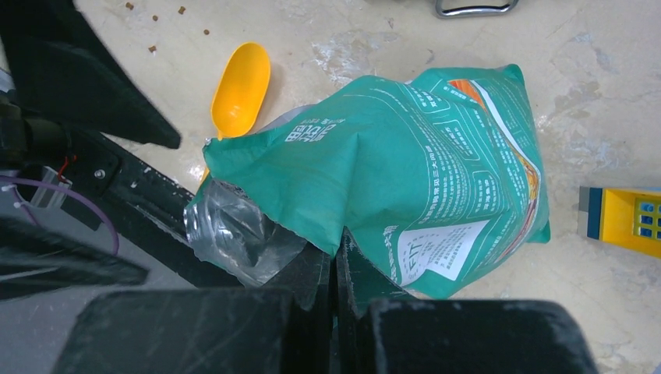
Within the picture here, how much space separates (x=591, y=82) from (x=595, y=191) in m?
0.142

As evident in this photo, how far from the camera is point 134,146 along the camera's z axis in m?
0.496

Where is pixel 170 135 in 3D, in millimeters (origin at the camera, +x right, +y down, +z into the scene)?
(-94, -32, 190)

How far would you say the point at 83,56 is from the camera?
14.8cm

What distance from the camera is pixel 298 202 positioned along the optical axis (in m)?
0.126

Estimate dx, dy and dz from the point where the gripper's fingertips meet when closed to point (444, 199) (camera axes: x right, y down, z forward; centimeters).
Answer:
(5.9, -2.2, 3.2)

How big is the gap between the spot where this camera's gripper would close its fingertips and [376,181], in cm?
3.8

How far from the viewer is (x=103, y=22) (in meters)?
0.488

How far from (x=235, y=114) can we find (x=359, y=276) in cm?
41.0

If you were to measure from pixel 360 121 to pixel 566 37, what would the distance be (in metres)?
0.419

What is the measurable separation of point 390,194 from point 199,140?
40.2 cm

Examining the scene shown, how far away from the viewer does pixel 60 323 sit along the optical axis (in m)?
0.518

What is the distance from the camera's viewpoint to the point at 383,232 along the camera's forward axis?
0.171 metres

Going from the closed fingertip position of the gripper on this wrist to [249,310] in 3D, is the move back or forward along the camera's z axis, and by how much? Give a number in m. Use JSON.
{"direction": "back", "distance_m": 0.116}

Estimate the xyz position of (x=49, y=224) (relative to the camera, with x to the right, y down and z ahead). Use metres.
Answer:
(-0.439, 0.049, 0.511)

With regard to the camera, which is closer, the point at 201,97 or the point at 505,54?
the point at 505,54

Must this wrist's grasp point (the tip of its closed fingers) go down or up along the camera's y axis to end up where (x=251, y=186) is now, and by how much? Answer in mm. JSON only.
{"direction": "up", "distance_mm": 28}

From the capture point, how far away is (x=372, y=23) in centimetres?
45.2

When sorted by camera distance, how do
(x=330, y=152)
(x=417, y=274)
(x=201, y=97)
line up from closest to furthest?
(x=330, y=152), (x=417, y=274), (x=201, y=97)

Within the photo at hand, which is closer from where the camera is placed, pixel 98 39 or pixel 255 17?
pixel 98 39

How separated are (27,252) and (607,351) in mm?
611

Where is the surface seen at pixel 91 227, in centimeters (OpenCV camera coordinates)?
(-36.8, 5.3, 50.3)

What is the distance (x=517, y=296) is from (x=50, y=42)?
20.69 inches

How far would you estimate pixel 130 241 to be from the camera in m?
0.499

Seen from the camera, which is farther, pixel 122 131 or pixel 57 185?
pixel 57 185

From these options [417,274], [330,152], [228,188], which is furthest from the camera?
[417,274]

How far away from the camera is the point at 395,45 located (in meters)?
0.451
